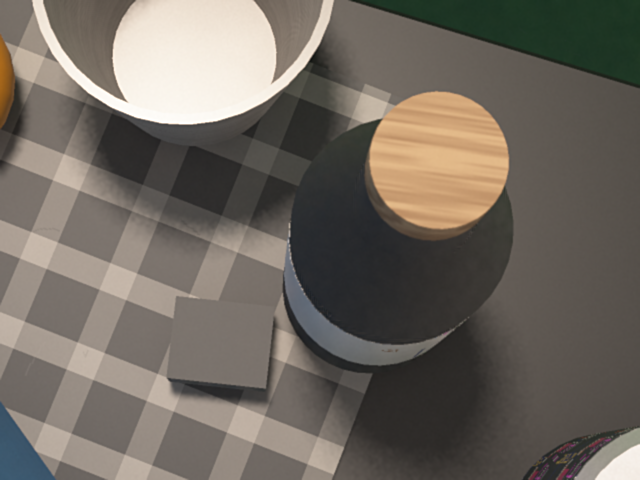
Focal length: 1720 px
Question: Which has more distance from the camera: point (619, 218) or the bottle near (398, 233)?
Answer: point (619, 218)

Question: Point (272, 437) is how far from the camera?
Answer: 589 mm

Question: Depth of the block near (220, 344) from the viewer?
Answer: 573 mm

Question: Give the depth of point (283, 86) relative to the camera.
Answer: 506 mm

Question: how far away is point (47, 36) from the camera in this shot
Answer: 506 mm

Question: Length of the straight line joining the bottle near (398, 233) and the block near (220, 344)?
Answer: 194 mm

Question: Point (40, 21) — depth?
Answer: 506 mm

